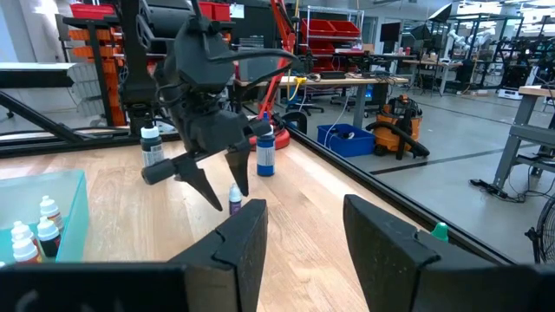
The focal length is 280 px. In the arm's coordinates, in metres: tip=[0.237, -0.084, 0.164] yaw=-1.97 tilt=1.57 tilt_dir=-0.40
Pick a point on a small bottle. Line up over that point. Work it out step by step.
Small bottle: pixel (234, 198)
Spot straight below the gripper: below the image
Offset right in the image ≈ -0.069 m
Offset up in the image ≈ 0.252 m
Image right, in the arm's axes = (cos(yaw), sin(yaw)) = (cos(-1.97), sin(-1.97)) = (-0.389, -0.921)
Image up, in the arm's axes = (-sin(yaw), cos(yaw)) = (0.921, -0.389)
Move = offset right × image right + offset up × image up = -0.069 × (-0.389, -0.921) + 0.252 × (0.921, -0.389) = (0.259, -0.034) m
New position = tip + move = (0.237, -0.084) + (0.259, -0.034) = (0.496, -0.118) m
Length of the move = √(0.259² + (-0.034)²) = 0.261 m
Already lined up (within 0.02 m)? 0.261 ≥ 0.02, so no
